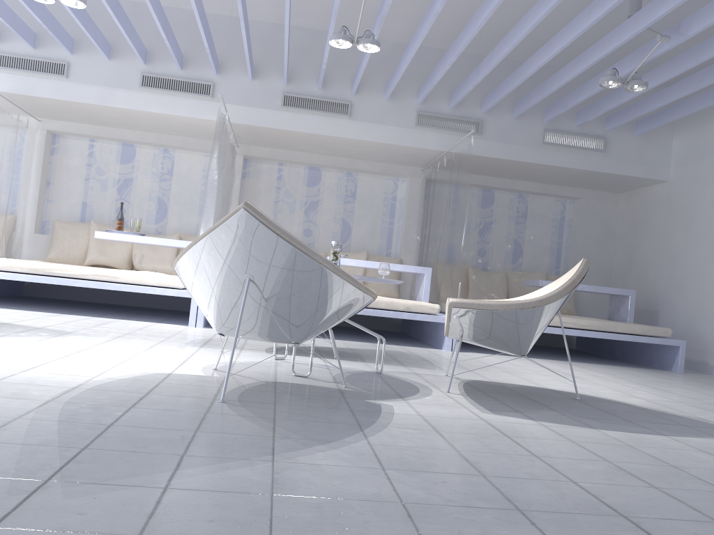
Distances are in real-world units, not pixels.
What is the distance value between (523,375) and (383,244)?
367cm

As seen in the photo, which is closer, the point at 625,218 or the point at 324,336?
the point at 324,336

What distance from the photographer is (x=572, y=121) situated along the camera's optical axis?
670cm

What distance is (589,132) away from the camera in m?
6.72

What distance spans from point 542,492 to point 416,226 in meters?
6.00

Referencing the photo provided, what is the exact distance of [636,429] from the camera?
261 centimetres

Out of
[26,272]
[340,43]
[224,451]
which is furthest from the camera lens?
[26,272]

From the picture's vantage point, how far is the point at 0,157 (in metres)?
6.11

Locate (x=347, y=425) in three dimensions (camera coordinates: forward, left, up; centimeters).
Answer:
(211, 3, -54)

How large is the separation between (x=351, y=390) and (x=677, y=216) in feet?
17.2

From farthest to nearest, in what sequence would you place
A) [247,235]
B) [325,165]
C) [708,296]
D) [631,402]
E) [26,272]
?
[325,165]
[708,296]
[26,272]
[631,402]
[247,235]

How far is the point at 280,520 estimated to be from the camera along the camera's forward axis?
1.22 m

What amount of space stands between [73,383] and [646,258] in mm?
6504

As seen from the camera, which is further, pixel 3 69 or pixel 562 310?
pixel 562 310

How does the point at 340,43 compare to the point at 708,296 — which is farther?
the point at 708,296

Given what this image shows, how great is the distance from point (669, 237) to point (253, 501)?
6.55 m

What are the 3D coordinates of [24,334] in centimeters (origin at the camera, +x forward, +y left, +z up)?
(359, 193, -39)

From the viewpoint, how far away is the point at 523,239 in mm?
7852

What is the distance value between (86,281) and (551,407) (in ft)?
12.6

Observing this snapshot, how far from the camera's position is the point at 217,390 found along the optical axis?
250 cm

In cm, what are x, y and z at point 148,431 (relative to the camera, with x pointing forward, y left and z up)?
(177, 60, -47)

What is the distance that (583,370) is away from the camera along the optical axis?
16.4 ft

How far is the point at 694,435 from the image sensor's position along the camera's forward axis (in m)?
2.60
